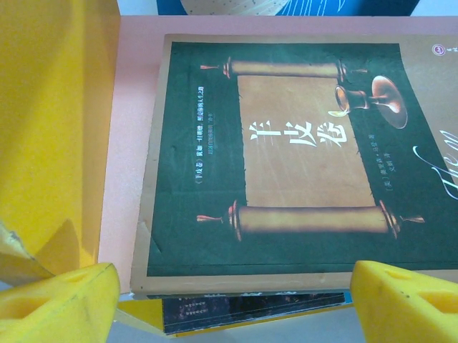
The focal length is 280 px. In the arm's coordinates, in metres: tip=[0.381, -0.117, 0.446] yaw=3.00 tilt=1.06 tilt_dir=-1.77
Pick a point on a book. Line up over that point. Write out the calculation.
Book: at (303, 158)
Spot straight below the gripper: (230, 285)
Error right in the image: about 0.034 m
Error up in the image: about 0.055 m
Image right, in the arm's axes = (cos(yaw), sin(yaw)) = (cos(3.00), sin(3.00)) = (-0.990, 0.141)
Image up, in the arm's axes = (-sin(yaw), cos(yaw)) = (-0.141, -0.990)
Move = error right * image right + error up * image up = 0.034 * (-0.990, 0.141) + 0.055 * (-0.141, -0.990) = (-0.041, -0.050) m
Goal = tip + move = (0.381, -0.117) + (-0.041, -0.050) = (0.340, -0.167) m
Distance to move = sqrt((-0.041)^2 + (-0.050)^2) = 0.065 m
Already lined up (within 0.02 m)? 0.065 >= 0.02, so no
